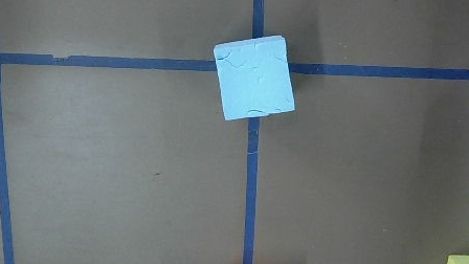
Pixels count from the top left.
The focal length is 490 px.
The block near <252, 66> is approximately 5.7 cm in width.
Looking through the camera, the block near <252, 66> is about 39.9 cm away.
